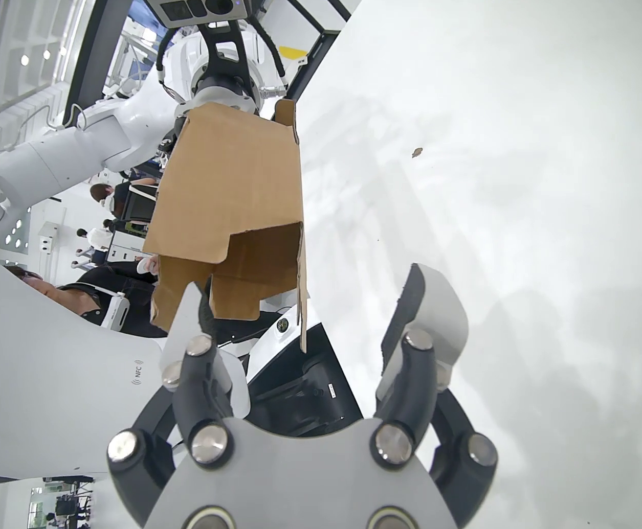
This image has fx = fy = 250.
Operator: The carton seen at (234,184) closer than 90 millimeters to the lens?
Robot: Nope
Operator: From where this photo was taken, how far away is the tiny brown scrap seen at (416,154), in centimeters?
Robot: 31.7 centimeters
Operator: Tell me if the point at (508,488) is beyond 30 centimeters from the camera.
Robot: Nope
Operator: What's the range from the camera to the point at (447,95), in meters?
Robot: 0.304 meters
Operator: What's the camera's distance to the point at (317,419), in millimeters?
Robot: 703 millimeters
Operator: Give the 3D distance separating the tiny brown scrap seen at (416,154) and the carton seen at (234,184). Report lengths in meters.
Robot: 0.262 meters
